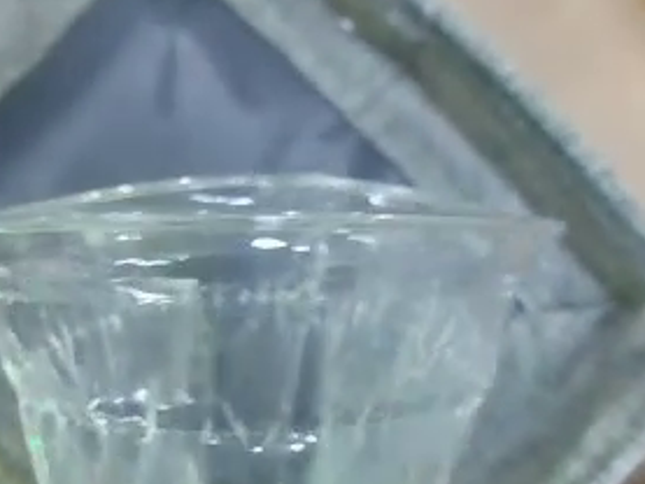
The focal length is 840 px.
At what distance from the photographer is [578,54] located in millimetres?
338

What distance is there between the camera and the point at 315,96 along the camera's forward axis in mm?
326

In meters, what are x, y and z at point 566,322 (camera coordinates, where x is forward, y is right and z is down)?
(0.316, 0.094, 0.028)

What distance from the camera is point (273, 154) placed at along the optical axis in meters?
0.324

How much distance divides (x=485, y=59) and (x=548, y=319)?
11.6 cm

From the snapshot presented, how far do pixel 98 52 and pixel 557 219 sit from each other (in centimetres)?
18.6

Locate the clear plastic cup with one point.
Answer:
(252, 378)

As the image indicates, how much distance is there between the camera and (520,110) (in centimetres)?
25.7

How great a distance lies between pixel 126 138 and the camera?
322mm

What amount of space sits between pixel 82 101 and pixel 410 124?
4.99 inches

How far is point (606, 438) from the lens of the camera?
0.831 ft

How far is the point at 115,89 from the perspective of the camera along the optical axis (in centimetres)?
32.3

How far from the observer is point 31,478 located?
1.020ft

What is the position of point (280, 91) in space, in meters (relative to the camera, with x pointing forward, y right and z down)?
(0.325, -0.015, -0.058)
